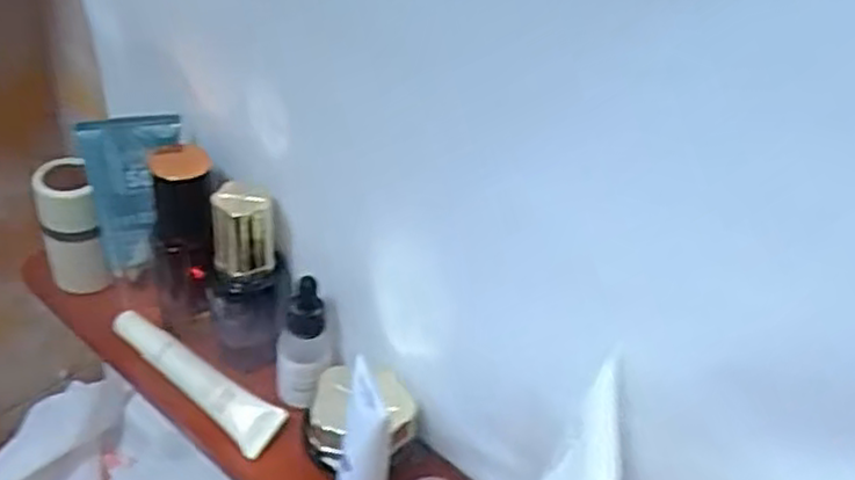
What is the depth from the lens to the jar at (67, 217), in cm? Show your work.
Opposite edges: (54, 159), (85, 294)
Real size across the line of sight ~ 8.2 cm
Size in the image = sqrt((85 - 54)**2 + (294 - 159)**2) = 139 px
Focal length ~ 830 px
Depth = focal length * real size / size in the image = 830 * 8.2 / 139 = 49.0 cm
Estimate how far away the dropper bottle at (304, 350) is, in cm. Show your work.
Opposite edges: (308, 275), (303, 409)
Real size across the line of sight ~ 7.1 cm
Size in the image = sqrt((308 - 303)**2 + (409 - 275)**2) = 134 px
Depth = focal length * real size / size in the image = 830 * 7.1 / 134 = 44.0 cm
